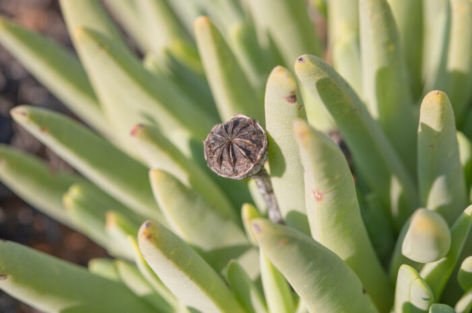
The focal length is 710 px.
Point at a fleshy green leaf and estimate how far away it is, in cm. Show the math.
Location: (361, 138)
Edges: (306, 54), (410, 213)
Size in the image = √((410 - 306)² + (213 - 54)²) = 190 px
True size ≈ 5.1 cm
Depth = focal length · true size / size in the image = 710 · 5.1 / 190 = 19.1 cm
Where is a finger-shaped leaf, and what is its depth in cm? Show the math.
Location: (339, 211)
Edges: (299, 120), (382, 311)
Size in the image = √((382 - 299)² + (311 - 120)²) = 208 px
True size ≈ 4.8 cm
Depth = focal length · true size / size in the image = 710 · 4.8 / 208 = 16.4 cm
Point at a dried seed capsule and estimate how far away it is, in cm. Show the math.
Location: (241, 156)
Edges: (221, 124), (280, 222)
Size in the image = √((280 - 221)² + (222 - 124)²) = 114 px
True size ≈ 2.7 cm
Depth = focal length · true size / size in the image = 710 · 2.7 / 114 = 16.8 cm
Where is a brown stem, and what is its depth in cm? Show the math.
Location: (268, 196)
Edges: (259, 171), (279, 223)
Size in the image = √((279 - 259)² + (223 - 171)²) = 56 px
True size ≈ 1.5 cm
Depth = focal length · true size / size in the image = 710 · 1.5 / 56 = 19.0 cm
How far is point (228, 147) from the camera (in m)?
0.170
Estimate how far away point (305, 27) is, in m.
0.242
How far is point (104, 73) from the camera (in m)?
0.213
